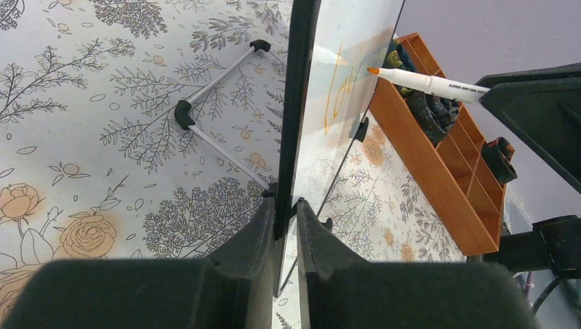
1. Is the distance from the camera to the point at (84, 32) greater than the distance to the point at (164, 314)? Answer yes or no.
Yes
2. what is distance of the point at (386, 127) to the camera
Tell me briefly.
Estimated at 44.3 centimetres.
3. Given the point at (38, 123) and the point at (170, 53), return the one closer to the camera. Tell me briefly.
The point at (38, 123) is the nearer one.
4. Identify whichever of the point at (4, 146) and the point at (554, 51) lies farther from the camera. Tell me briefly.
It's the point at (554, 51).
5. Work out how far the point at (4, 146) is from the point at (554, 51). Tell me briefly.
roughly 84.0 centimetres
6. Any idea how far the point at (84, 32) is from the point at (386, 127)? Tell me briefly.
Best guess: 37.5 centimetres.
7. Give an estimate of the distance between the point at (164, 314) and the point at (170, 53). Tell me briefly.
Close to 27.5 centimetres.
